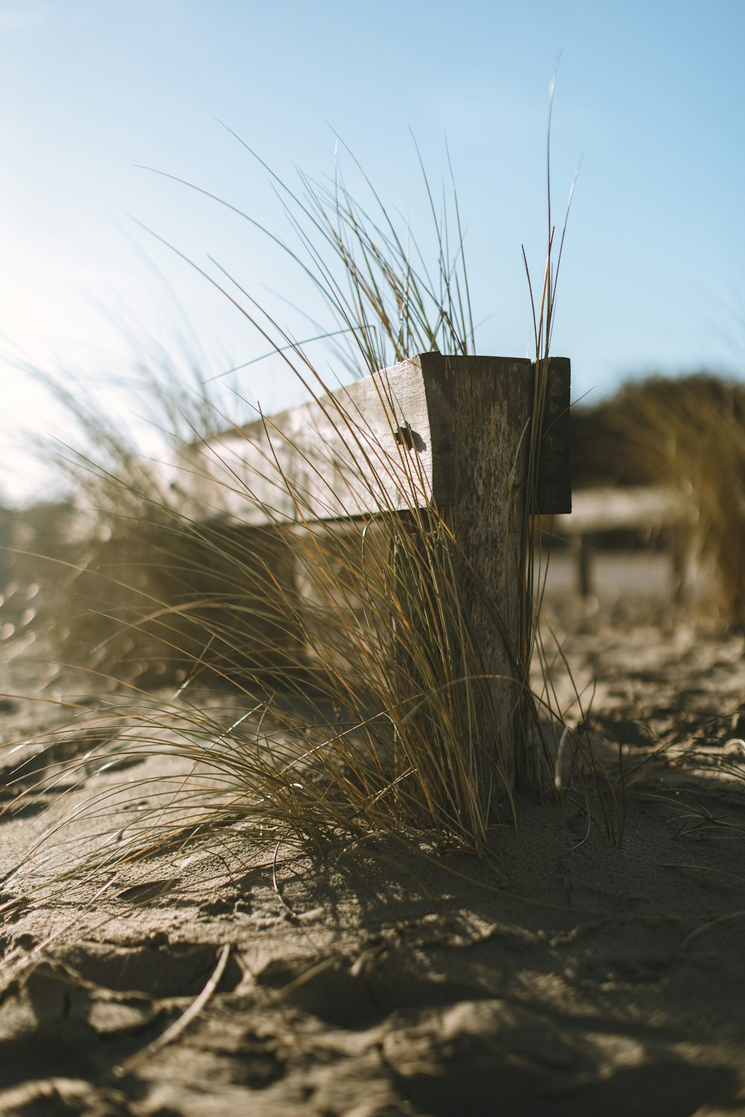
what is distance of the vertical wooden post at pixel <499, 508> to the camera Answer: 117.5 cm
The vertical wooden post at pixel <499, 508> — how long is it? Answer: 45.0 cm
